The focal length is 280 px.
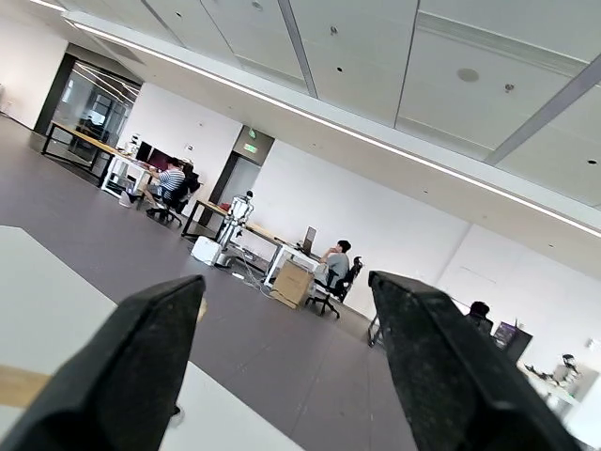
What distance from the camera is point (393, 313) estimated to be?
80 mm

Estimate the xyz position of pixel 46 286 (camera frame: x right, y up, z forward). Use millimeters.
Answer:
(-458, -65, 523)

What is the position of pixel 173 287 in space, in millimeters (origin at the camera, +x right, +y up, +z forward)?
(-35, -11, 83)

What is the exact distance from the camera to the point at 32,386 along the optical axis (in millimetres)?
341

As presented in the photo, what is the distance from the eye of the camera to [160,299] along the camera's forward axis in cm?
7.4

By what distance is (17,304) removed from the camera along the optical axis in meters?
0.447

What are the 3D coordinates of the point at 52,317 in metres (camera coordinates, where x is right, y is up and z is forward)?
(-0.397, -0.108, 0.463)

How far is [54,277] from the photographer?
1.833 feet

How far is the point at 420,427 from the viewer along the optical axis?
0.069 m

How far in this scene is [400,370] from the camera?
7.7 cm

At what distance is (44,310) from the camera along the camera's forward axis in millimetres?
467

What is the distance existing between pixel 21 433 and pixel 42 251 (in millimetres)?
765

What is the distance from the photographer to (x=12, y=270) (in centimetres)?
52.0

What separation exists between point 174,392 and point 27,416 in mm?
34

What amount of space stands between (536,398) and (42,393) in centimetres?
9.1
